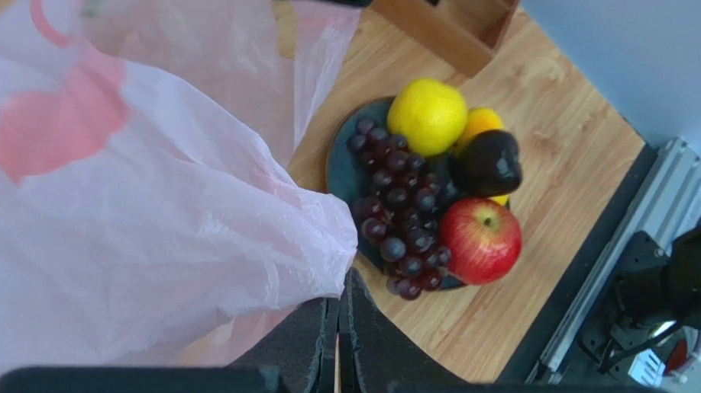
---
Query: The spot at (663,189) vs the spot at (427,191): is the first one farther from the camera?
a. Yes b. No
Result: a. Yes
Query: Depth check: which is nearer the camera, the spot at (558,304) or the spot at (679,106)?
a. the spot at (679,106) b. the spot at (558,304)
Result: b. the spot at (558,304)
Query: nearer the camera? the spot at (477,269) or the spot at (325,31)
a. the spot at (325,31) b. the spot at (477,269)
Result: a. the spot at (325,31)
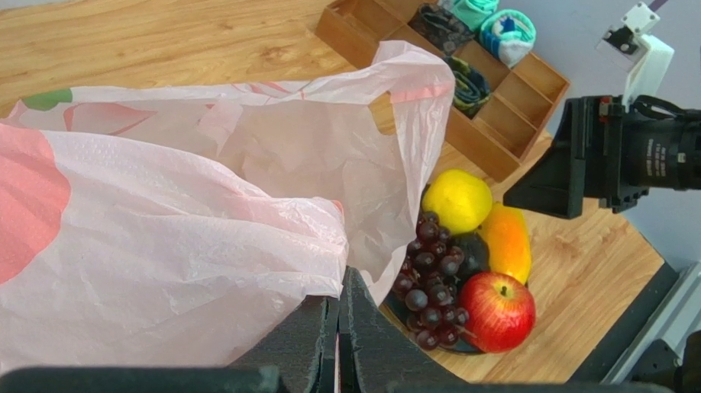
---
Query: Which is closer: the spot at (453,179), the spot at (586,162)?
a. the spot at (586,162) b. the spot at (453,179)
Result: a. the spot at (586,162)
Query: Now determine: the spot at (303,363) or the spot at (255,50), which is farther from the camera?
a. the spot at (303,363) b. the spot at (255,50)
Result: b. the spot at (255,50)
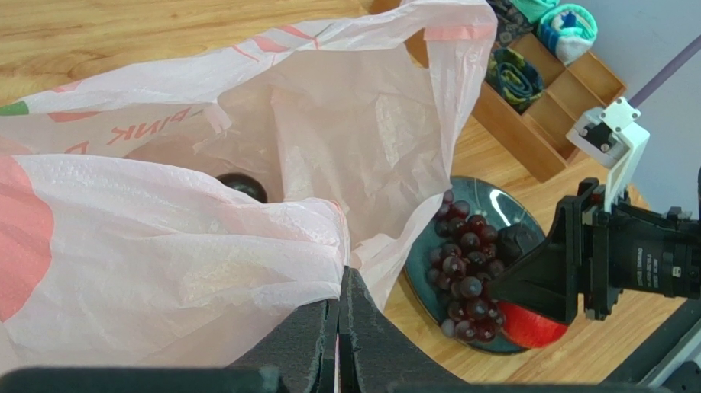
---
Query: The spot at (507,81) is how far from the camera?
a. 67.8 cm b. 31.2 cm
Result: a. 67.8 cm
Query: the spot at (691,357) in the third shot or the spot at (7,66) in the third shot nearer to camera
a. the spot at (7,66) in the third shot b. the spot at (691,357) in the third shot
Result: a. the spot at (7,66) in the third shot
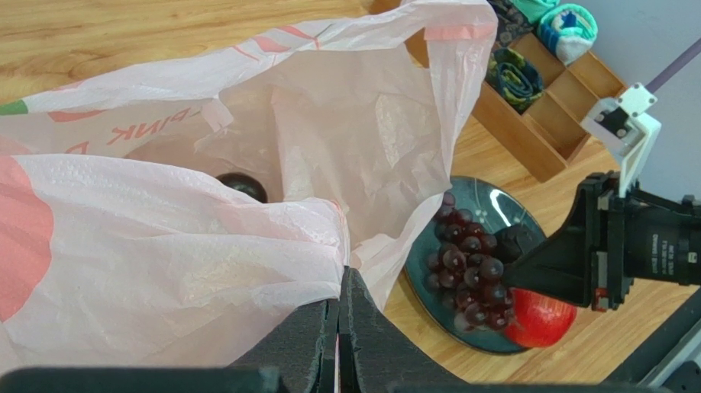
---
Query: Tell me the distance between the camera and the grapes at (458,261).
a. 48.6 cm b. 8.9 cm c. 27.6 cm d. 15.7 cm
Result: a. 48.6 cm
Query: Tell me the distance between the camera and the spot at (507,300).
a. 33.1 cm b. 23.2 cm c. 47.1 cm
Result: c. 47.1 cm
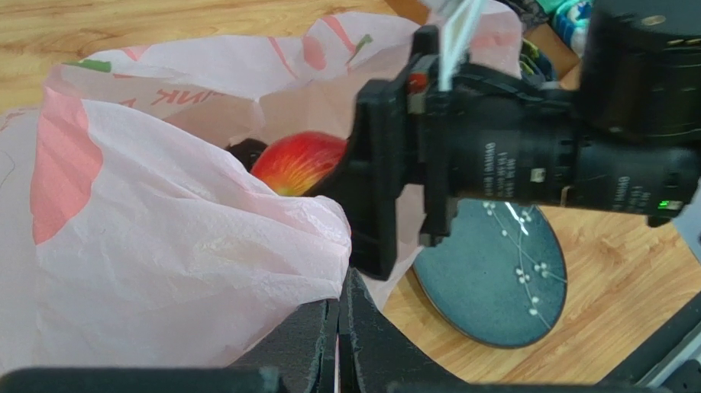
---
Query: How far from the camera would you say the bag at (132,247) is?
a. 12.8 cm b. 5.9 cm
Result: a. 12.8 cm
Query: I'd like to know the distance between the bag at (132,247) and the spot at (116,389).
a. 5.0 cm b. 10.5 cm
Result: b. 10.5 cm
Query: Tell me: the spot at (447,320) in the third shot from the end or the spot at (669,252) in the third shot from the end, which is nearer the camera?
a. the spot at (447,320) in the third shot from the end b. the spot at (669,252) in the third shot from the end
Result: b. the spot at (669,252) in the third shot from the end
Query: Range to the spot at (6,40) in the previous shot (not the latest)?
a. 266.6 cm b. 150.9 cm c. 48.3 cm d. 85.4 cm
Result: c. 48.3 cm
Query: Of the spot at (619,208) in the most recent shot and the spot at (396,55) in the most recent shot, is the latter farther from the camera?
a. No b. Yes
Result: b. Yes
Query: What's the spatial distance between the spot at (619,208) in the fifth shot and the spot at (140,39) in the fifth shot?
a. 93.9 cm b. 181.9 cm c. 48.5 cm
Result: c. 48.5 cm
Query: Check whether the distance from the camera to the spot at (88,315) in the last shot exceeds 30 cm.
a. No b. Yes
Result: a. No
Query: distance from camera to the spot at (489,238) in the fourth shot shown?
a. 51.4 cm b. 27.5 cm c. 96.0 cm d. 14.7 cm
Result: a. 51.4 cm
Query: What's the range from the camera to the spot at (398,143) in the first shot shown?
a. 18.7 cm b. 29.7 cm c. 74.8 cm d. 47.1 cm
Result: d. 47.1 cm
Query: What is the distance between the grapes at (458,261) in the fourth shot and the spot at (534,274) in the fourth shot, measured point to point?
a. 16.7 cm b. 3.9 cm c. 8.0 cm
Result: c. 8.0 cm
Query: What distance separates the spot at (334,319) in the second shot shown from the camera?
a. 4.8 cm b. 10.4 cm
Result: b. 10.4 cm
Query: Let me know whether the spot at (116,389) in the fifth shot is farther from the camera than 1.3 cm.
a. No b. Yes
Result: b. Yes
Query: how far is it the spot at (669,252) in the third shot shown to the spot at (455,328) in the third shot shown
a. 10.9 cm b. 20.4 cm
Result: b. 20.4 cm
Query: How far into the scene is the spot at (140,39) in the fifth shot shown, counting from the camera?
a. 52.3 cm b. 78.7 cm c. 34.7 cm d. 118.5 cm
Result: a. 52.3 cm
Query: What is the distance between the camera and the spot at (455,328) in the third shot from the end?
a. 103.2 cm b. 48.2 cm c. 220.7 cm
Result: b. 48.2 cm
